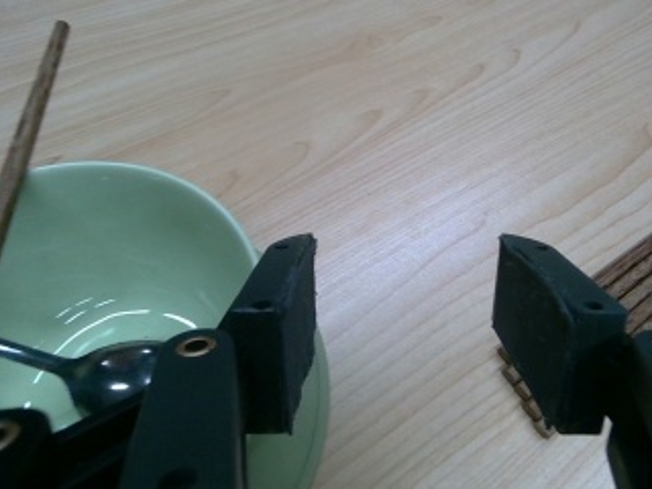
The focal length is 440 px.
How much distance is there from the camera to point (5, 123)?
0.259 metres

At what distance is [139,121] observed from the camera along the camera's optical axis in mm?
259

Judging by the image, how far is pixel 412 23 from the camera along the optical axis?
308 mm

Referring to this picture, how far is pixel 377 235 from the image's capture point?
0.708ft

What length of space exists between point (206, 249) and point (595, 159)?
0.218 metres

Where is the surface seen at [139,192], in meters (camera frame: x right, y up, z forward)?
(-0.061, 0.017, 0.152)

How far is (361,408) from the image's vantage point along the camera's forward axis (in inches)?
6.82

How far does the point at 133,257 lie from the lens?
170 mm

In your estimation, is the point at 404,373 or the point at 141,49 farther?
the point at 141,49

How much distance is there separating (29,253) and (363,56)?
8.71 inches

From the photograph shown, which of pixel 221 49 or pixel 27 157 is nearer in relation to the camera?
pixel 27 157

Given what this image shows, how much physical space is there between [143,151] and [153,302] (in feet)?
0.338

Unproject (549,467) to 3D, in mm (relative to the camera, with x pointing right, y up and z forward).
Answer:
(84, -84, 159)

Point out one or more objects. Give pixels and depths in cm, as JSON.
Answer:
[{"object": "round ceramic bowl", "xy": [104, 276], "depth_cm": 17.3}, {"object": "shiny silver metal spoon", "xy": [84, 367], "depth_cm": 14.8}]

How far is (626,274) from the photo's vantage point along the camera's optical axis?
0.197 m

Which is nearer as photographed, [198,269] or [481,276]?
[198,269]

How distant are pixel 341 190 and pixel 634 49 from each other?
9.56 inches

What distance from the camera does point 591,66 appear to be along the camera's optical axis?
0.283m
